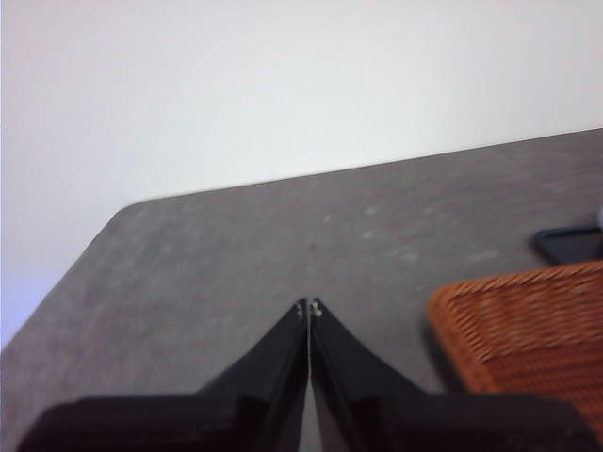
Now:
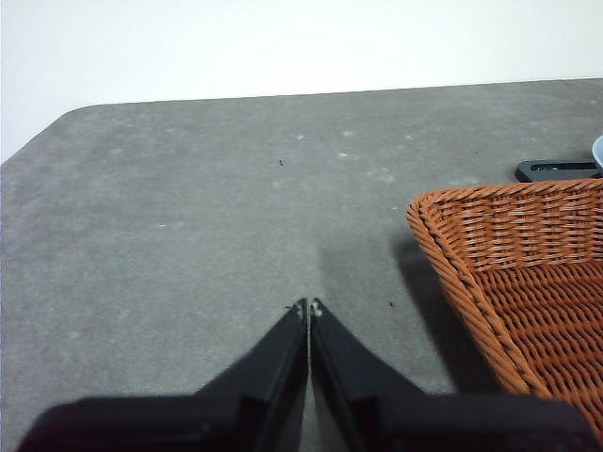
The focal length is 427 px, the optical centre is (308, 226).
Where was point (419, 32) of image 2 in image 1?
[429, 108]
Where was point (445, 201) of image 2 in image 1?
[462, 295]
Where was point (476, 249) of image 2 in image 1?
[496, 335]
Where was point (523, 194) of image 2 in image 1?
[535, 281]
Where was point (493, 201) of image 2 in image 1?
[508, 290]
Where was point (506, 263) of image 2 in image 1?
[527, 345]
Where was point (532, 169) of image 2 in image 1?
[547, 238]
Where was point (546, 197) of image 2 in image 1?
[557, 282]
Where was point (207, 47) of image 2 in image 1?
[239, 142]
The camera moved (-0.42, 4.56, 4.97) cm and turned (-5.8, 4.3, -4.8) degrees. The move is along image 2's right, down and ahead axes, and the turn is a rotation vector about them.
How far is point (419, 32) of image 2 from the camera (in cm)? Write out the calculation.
Same point in image 1: (429, 108)
Lens distortion: small
Corrected for the turn = (429, 108) rotated by (5.8, -4.3, 4.8) degrees = (410, 72)
Parallax in y = 72 - 32 = 40 px
Pixels from centre = 72 - 226 = -154 px
Depth = (focal length · move down - pixels from centre · move ahead) / parallax = (427 · 4.56 - (-154) · 4.97) / 40 = (1947.12 - (-765.38)) / 40 = 2712.5 / 40 = 67.8 cm
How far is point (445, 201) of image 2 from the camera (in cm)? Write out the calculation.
Same point in image 1: (462, 295)
Lens distortion: small
Corrected for the turn = (462, 295) rotated by (5.8, -4.3, 4.8) degrees = (421, 261)
Parallax in y = 261 - 201 = 60 px
Pixels from centre = 261 - 226 = 35 px
Depth = (focal length · move down - pixels from centre · move ahead) / parallax = (427 · 4.56 - 35 · 4.97) / 60 = (1947.12 - 173.95) / 60 = 1773.17 / 60 = 29.6 cm
